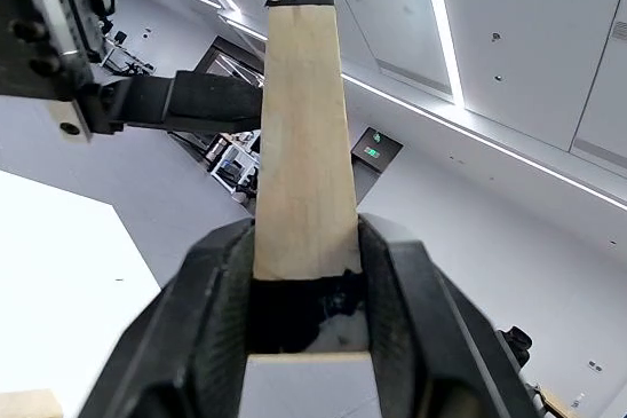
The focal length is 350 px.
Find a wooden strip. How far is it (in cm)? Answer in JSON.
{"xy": [307, 204], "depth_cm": 9.8}
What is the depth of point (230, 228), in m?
0.09
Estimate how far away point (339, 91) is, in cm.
11.6
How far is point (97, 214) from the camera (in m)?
0.70
